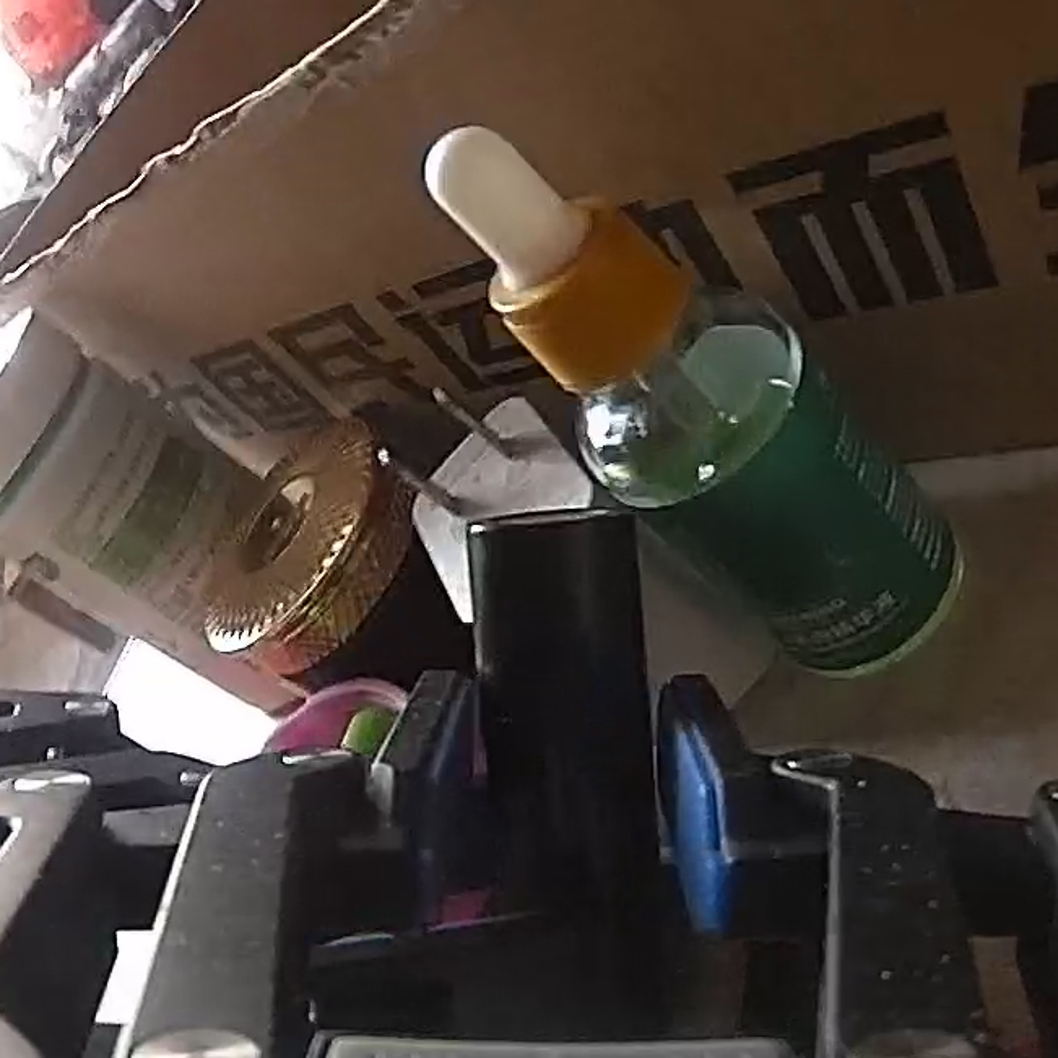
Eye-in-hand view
(1) Which is farther from the spot the photo was taken from, the cardboard box at pixel 1003,17 or the dropper bottle?
Solution: dropper bottle
(2) What's the as-the-crow-flies distance from the cardboard box at pixel 1003,17 to the dropper bottle at pixel 714,428, in cm?
Solution: 7.1
(3) Is the dropper bottle's width bigger than 9 cm? Reply YES or NO.
Solution: NO.
